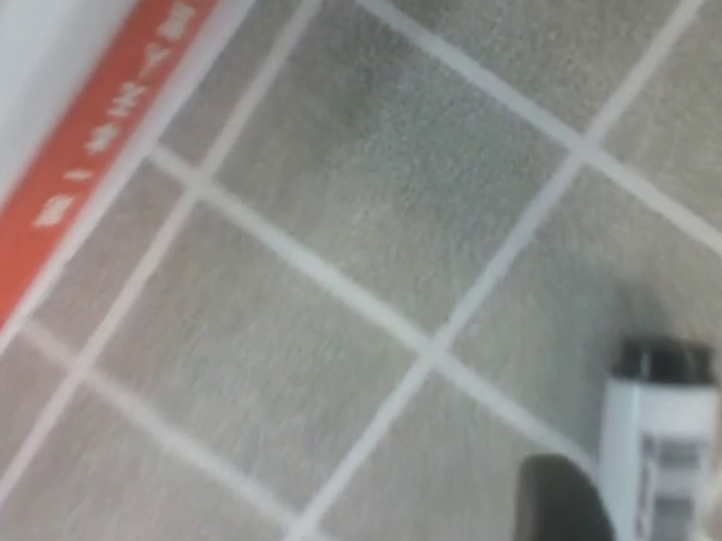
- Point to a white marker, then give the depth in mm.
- (x=656, y=478), 161 millimeters
